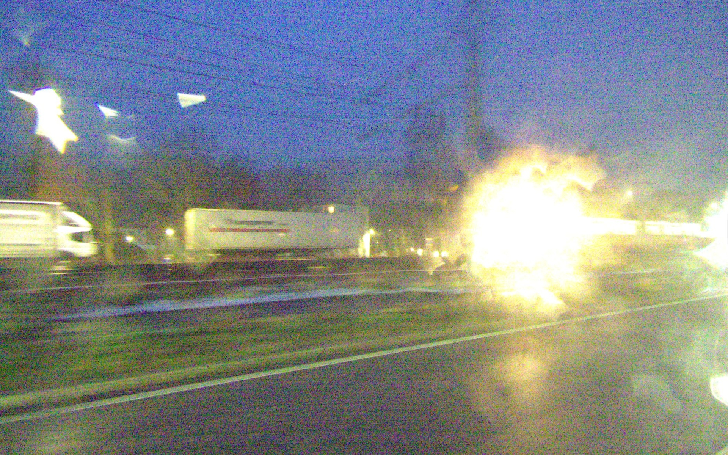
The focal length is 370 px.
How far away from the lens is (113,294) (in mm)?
7057

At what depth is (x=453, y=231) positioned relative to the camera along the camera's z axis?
40.6m

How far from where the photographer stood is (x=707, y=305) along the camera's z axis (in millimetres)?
8259

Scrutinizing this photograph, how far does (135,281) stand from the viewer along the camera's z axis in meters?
7.45

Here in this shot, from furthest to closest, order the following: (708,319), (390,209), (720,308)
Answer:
(390,209), (720,308), (708,319)

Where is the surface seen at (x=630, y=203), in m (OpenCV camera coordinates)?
(20.15, -2.00, 28.51)

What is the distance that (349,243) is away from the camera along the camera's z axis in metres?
32.5

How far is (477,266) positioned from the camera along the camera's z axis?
1187cm

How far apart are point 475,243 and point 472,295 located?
412 cm

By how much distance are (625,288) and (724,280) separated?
5.34 metres

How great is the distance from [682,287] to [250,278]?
1132 cm

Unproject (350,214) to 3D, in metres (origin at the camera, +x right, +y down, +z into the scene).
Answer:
(-1.47, -1.37, 32.71)

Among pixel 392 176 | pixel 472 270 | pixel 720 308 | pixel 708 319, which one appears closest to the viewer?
pixel 708 319

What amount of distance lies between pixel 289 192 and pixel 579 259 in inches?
1327

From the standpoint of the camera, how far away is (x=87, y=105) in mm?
5199

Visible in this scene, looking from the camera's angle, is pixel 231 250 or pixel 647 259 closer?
pixel 647 259

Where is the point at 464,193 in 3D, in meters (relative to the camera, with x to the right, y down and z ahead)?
(3.14, -1.14, 12.00)

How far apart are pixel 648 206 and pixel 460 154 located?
26.1m

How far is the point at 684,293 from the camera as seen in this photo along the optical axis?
9.35 m

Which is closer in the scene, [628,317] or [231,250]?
[628,317]

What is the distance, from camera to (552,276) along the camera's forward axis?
11299 mm

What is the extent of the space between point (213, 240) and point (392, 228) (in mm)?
24855
